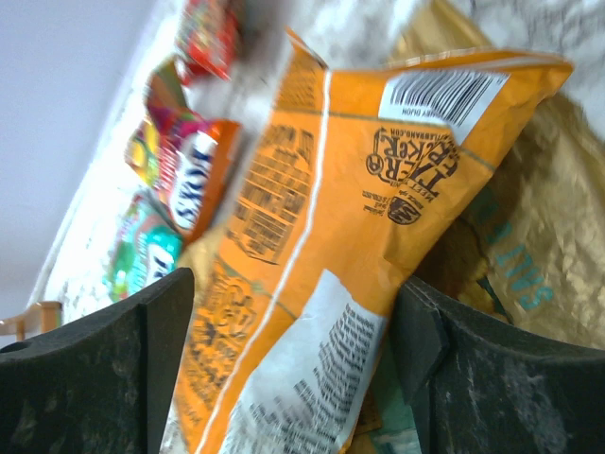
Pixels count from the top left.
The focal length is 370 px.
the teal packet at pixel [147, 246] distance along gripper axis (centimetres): 13.6
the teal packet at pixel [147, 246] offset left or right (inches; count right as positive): -5.6
